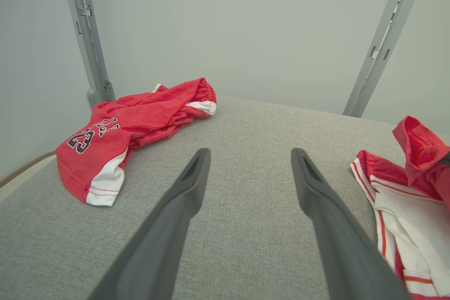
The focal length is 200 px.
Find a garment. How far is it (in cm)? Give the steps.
Position in the image: (135, 121)
Edge pixels: (66, 188), (185, 82)
Apparent size = √((185 - 66)² + (188 - 82)²) = 159 px
Real size ≈ 23.2 cm
Depth = focal length · real size / apparent size = 200 · 23.2 / 159 = 29.2 cm
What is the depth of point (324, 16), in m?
0.623
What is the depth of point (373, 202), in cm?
24.3
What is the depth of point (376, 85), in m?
0.711
